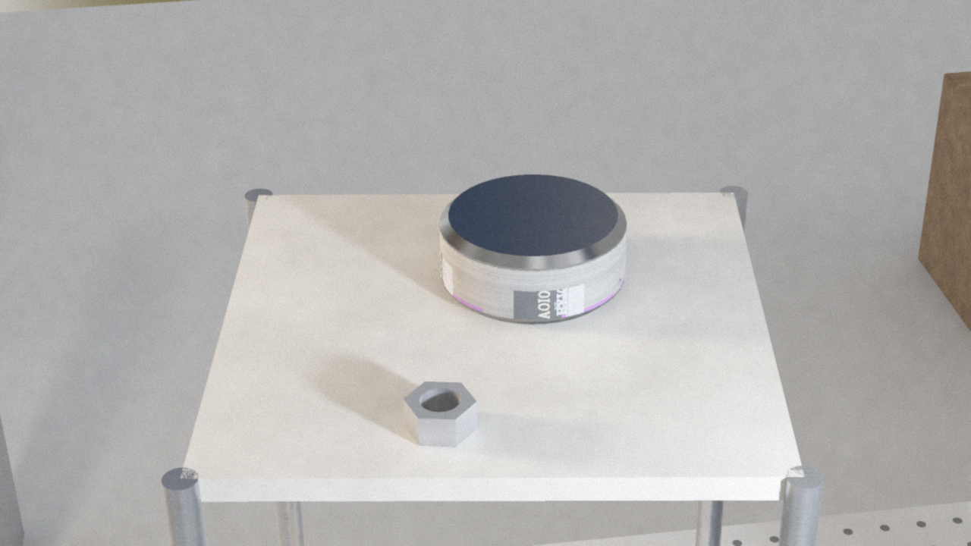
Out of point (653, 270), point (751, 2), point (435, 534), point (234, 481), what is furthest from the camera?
point (751, 2)

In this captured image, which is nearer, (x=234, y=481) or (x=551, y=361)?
(x=234, y=481)

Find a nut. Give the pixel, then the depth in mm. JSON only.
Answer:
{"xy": [440, 413], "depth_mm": 648}

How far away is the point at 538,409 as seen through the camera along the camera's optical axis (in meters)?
0.67

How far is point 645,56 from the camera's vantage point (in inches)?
189.00

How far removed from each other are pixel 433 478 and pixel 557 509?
241.8 cm

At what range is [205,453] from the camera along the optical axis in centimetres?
65.0

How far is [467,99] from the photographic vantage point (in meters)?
4.56

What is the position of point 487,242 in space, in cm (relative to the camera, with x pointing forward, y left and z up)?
(72.1, -0.1, 1.4)

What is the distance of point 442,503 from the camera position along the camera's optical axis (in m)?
3.04

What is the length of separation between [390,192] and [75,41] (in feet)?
4.62

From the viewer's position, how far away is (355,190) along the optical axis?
4.11 meters

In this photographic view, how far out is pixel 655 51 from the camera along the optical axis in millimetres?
4833

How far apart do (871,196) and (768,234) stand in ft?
1.10

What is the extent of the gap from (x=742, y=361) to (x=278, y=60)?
4.23 metres

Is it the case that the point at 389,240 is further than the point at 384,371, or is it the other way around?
the point at 389,240

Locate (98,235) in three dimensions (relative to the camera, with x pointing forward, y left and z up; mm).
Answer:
(3928, 925, 90)

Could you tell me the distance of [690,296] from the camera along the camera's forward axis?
0.75m
